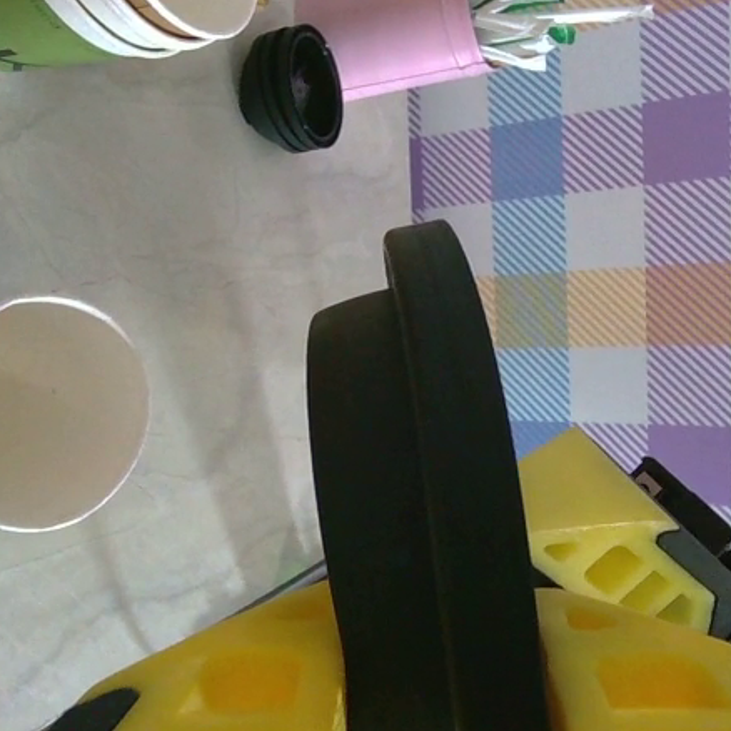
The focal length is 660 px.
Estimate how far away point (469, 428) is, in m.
0.067
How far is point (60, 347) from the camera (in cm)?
27.9
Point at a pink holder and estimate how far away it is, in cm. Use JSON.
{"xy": [394, 20], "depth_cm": 52.1}
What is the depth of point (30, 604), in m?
0.345
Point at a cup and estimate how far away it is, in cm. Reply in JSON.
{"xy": [30, 381], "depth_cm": 29.9}
